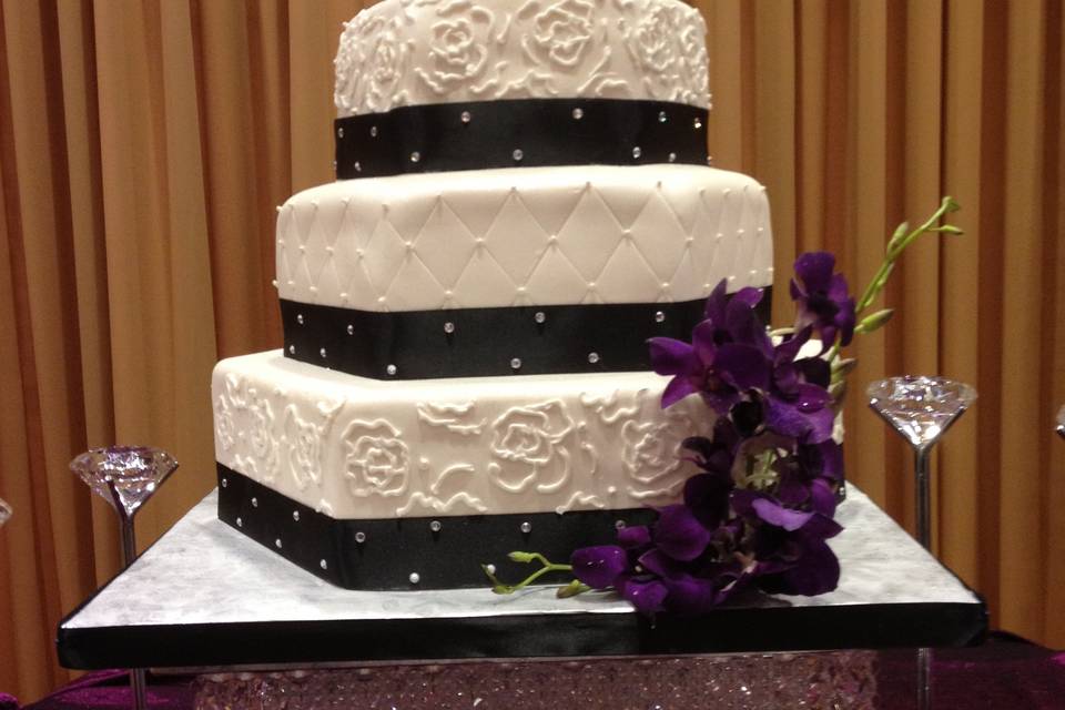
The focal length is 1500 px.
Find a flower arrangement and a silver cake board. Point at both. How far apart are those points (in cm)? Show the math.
Flower arrangement: at (748, 450), depth ≈ 78.4 cm
Silver cake board: at (456, 625), depth ≈ 78.4 cm
Gap across the image ≈ 17.7 cm
Depth gap = 78.4 - 78.4 = 0.0 cm
Distance = √(gap across the image² + depth gap²) = √(17.7² + 0.0²) = 17.7 cm
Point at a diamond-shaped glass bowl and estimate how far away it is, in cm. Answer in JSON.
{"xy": [124, 474], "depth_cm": 103.0}
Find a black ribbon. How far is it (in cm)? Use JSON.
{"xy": [487, 337], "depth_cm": 85.6}
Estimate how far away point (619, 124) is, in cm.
88.5
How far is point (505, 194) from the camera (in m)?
0.843
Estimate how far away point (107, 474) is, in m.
1.026
